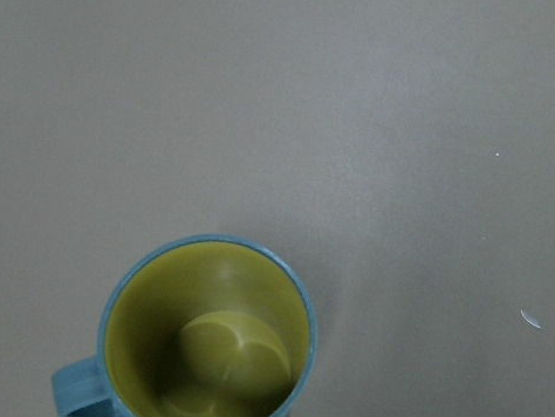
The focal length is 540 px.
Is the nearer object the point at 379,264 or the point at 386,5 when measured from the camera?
the point at 379,264

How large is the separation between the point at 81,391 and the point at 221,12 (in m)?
0.301

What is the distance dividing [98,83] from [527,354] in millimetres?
322

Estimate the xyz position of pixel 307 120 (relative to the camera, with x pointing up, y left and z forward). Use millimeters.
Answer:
(59, -20, 368)

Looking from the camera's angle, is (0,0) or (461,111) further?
(0,0)

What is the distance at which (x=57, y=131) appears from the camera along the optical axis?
0.360 meters

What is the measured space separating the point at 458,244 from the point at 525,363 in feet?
0.248

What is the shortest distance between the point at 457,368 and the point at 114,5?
1.139ft

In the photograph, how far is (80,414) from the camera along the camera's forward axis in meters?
0.219

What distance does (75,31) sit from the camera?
1.307 feet

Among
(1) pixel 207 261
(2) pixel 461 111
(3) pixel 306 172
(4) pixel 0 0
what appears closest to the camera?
(1) pixel 207 261

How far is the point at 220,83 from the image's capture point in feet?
1.247

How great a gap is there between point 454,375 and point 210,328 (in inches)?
5.36

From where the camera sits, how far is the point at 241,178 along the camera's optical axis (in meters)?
0.347

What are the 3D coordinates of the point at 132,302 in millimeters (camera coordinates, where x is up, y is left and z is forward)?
(-41, 64, 234)

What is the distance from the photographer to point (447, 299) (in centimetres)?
31.4

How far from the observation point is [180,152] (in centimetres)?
35.4

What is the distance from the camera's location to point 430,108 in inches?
14.72

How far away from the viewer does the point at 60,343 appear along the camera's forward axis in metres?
0.297

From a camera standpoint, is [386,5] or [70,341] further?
[386,5]

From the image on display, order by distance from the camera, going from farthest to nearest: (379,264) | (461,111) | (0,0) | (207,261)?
(0,0)
(461,111)
(379,264)
(207,261)

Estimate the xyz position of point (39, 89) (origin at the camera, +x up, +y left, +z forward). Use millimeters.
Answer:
(83, 167, 374)

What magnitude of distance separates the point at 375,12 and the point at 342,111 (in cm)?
9.5
